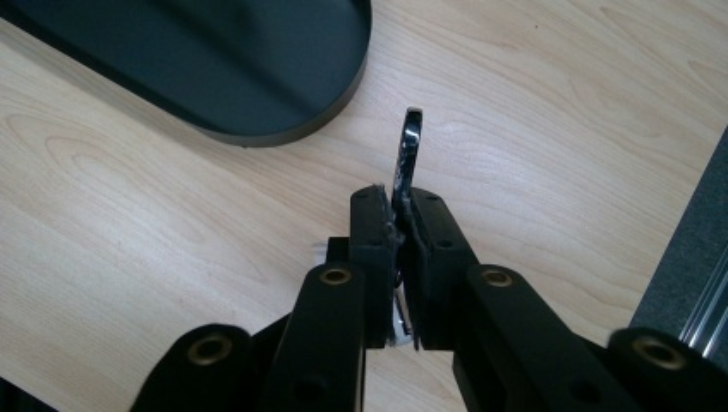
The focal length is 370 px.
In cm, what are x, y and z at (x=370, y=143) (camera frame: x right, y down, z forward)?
(0.5, -4.3, 25.6)

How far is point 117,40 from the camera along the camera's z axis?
0.251 metres

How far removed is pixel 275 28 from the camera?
10.08 inches

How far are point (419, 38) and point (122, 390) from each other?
30.6 centimetres

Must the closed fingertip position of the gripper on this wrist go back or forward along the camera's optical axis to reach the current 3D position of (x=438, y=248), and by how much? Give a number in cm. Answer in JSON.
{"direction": "back", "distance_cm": 3.4}

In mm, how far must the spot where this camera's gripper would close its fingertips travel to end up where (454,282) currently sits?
36

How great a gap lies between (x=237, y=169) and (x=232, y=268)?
66 mm

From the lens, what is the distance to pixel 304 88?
0.831 feet

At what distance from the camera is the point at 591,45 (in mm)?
271

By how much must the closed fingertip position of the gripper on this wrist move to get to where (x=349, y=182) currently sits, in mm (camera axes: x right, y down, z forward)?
(-18, -22, 140)

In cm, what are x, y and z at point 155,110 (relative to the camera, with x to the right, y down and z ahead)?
(-14.0, -6.4, 25.0)

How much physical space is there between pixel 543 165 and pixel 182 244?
25.1 centimetres

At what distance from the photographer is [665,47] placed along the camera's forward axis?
0.900ft

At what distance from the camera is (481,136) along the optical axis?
0.260 metres

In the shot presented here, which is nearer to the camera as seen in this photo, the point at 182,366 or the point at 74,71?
the point at 182,366

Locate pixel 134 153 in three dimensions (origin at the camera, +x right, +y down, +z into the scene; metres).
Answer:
(-0.152, -0.035, 0.247)

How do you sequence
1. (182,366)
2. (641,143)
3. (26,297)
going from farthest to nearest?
1. (641,143)
2. (26,297)
3. (182,366)

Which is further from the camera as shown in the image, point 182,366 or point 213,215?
point 213,215

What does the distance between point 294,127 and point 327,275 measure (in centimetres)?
16.7

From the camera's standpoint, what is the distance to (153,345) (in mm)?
238

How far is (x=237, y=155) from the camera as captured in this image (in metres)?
0.250

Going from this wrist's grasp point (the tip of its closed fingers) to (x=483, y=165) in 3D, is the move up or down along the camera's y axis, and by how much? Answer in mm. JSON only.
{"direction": "up", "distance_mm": 34}

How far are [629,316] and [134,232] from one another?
0.337 meters

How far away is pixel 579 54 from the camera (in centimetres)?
27.0

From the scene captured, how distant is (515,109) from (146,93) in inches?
9.97

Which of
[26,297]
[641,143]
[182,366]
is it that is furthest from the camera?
[641,143]
